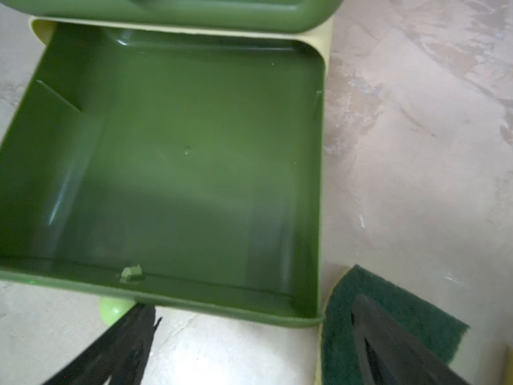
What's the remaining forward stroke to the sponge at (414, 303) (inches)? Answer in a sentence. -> Projected onto the approach axis, the distance from the fingertips to the sponge at (414, 303) comes to 0.9 in.
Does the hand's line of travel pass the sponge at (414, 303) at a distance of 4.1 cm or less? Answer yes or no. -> no
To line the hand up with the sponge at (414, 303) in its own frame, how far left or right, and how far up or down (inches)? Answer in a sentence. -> To line the gripper up with the sponge at (414, 303) in its own frame, it should move 3.6 in right and 0.9 in down.
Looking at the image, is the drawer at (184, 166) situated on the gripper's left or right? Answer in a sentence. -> To grasp the drawer at (184, 166), the jaws have to slide left.
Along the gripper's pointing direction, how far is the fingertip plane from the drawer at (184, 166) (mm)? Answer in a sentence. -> The along-axis distance from the fingertips to the drawer at (184, 166) works out to 90 mm.
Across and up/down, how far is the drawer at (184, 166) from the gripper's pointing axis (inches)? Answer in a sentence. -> To center the drawer at (184, 166) on the tool axis, the gripper moves 2.1 in left and 1.2 in up.
